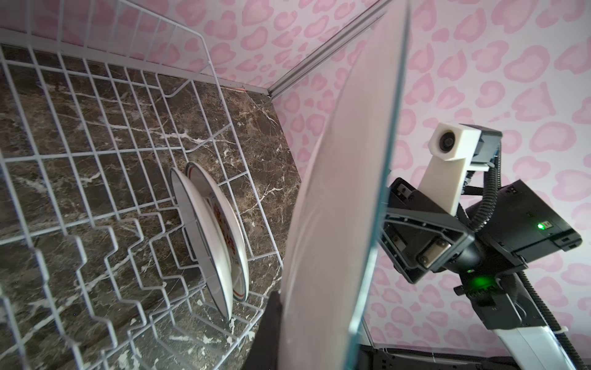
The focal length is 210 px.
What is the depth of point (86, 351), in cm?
23.9
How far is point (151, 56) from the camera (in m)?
0.41
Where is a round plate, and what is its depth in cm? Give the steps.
Position in the image: (239, 267)
Endpoints: (199, 165), (248, 290)
Span in pixels = √((248 - 199)² + (290 - 165)²) = 134 px
Physical span ≈ 15.5 cm
Distance = focal length × physical span / span in pixels = 210 × 15.5 / 134 = 24.3 cm
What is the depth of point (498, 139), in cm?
19.4
